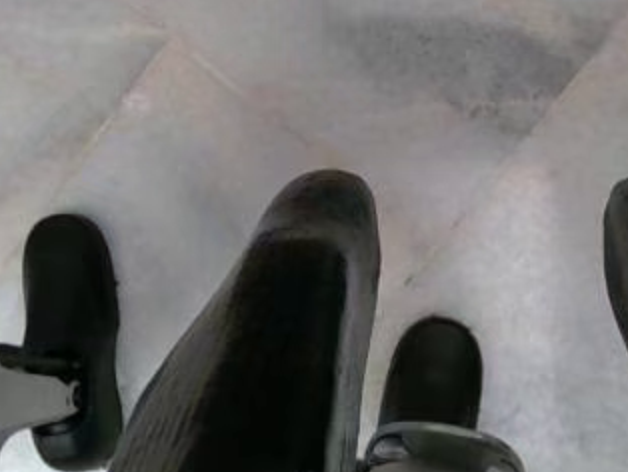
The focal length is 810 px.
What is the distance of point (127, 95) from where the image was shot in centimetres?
67.0

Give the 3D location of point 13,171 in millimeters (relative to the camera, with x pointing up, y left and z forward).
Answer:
(55, 248, 684)

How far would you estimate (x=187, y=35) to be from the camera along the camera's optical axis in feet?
2.17

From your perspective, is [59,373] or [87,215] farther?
[87,215]

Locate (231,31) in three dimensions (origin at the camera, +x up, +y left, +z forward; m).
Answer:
(0.169, 0.068, 0.658)

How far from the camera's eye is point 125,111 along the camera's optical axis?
67.0 cm

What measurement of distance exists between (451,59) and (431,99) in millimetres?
36

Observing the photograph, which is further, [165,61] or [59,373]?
[165,61]

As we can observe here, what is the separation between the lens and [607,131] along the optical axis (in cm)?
61.2

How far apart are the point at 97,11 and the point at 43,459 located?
1.162 feet

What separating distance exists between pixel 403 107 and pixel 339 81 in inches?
2.21

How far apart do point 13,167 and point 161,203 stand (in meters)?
0.13

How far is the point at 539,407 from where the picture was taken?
0.62 metres

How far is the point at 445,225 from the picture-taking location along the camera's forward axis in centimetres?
63.1

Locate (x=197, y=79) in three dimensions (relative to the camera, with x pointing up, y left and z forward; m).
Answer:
(0.129, 0.096, 0.661)

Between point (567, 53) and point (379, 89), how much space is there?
152mm

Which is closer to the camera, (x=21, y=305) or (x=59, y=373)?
(x=59, y=373)

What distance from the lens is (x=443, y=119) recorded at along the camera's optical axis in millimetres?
631

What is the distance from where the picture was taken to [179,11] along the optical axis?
664mm

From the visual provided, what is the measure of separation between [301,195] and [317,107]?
22.30 inches

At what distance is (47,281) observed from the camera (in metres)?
0.64
